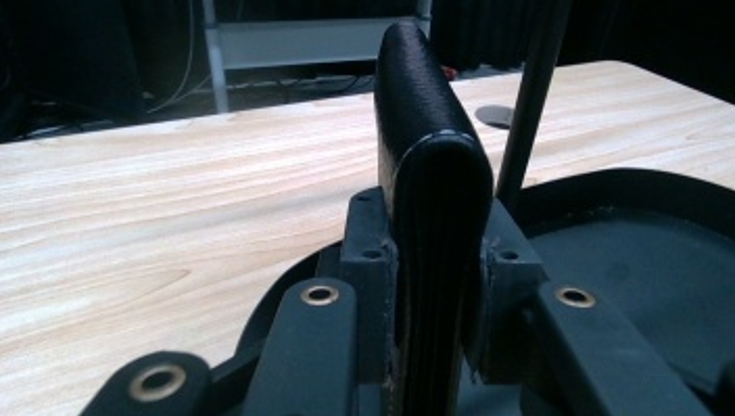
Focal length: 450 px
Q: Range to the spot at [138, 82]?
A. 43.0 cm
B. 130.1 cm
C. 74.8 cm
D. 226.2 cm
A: B
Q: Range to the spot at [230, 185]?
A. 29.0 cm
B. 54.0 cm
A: A
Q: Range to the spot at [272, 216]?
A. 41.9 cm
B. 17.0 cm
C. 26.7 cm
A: C
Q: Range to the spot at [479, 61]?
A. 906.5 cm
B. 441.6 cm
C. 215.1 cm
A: C
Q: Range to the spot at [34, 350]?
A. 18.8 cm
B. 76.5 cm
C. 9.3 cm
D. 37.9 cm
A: A
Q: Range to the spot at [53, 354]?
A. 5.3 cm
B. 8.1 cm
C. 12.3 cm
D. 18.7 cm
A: D
